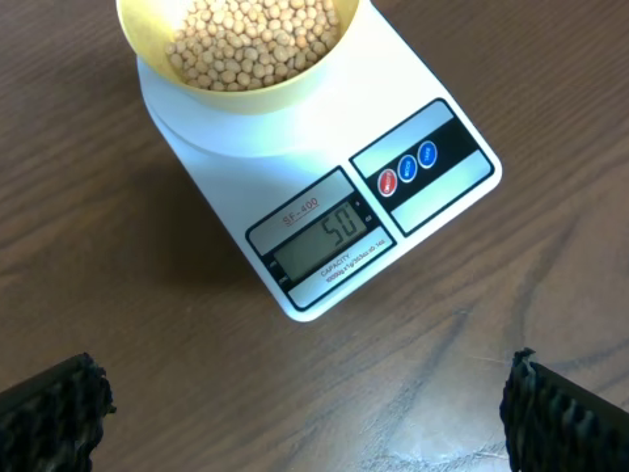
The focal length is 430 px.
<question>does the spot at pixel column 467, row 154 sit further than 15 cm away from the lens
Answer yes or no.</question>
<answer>yes</answer>
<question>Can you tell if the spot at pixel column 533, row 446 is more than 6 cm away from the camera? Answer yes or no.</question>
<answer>yes</answer>
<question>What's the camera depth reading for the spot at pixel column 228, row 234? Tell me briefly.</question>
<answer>About 26.1 cm from the camera.</answer>
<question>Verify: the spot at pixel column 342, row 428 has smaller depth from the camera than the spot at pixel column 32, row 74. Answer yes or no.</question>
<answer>yes</answer>
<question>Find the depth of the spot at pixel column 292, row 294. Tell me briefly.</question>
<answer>The camera is 23.5 cm from the spot at pixel column 292, row 294.</answer>
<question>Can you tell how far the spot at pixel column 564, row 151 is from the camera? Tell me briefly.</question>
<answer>About 26.3 cm.</answer>
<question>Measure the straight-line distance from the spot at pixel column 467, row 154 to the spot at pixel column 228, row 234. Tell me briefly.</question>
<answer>Estimated: 14.9 cm.</answer>
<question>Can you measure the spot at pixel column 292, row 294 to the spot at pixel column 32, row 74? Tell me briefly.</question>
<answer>About 23.9 cm, straight-line.</answer>
